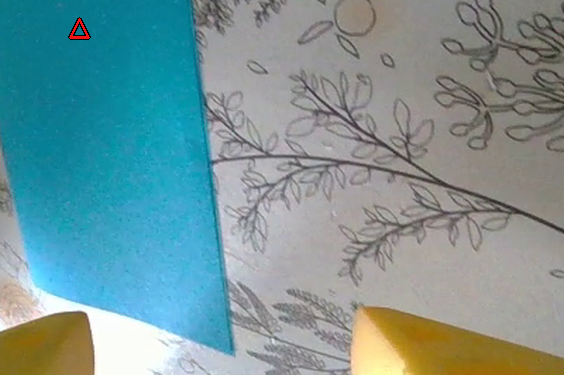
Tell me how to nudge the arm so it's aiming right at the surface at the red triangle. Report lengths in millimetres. left: 42, up: 28
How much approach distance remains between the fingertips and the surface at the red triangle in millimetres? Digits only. 95
